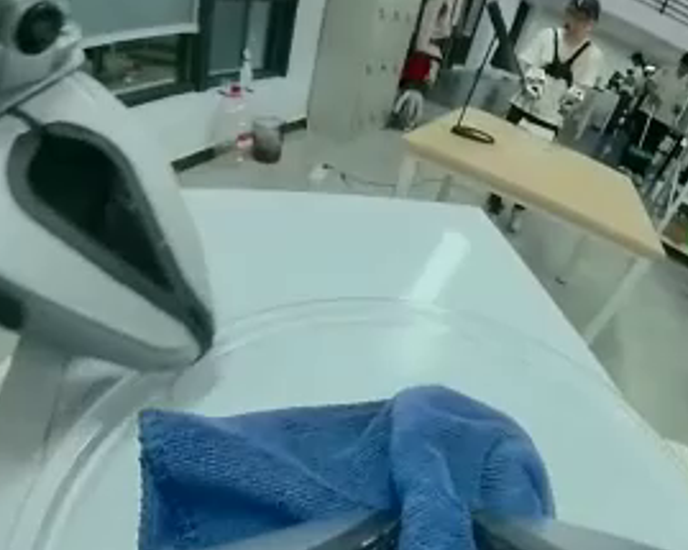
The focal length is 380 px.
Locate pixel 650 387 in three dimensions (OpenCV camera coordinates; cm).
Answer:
(155.6, 56.1, 149.2)

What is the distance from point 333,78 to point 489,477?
10.665 feet

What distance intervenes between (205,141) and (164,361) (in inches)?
110.67

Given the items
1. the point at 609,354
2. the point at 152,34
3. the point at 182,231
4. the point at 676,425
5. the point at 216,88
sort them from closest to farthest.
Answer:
the point at 182,231
the point at 676,425
the point at 609,354
the point at 152,34
the point at 216,88

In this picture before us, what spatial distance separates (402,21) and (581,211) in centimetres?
263.3

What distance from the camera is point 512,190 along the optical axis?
46.37 inches

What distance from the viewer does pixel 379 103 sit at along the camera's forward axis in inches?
129.44

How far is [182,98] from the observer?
2392mm

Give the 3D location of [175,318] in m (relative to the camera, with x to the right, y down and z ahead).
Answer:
(-0.058, 0.014, 0.132)

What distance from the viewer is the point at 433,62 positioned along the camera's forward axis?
3818 mm

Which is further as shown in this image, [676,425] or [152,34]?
[152,34]

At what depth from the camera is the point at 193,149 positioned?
101.11 inches

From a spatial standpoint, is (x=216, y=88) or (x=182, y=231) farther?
(x=216, y=88)

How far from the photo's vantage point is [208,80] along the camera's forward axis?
8.462 feet

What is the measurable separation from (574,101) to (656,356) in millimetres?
1512

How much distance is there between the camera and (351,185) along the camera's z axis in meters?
2.58

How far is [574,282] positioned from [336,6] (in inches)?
102.30

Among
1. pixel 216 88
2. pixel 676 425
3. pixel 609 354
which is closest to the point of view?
pixel 676 425

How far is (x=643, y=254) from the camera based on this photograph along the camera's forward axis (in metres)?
1.02

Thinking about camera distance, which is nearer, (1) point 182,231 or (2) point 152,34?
(1) point 182,231

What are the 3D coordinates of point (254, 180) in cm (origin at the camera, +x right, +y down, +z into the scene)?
(-57.2, -59.5, 248.7)

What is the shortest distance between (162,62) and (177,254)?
3.02m

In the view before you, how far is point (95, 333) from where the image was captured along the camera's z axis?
0.11 metres
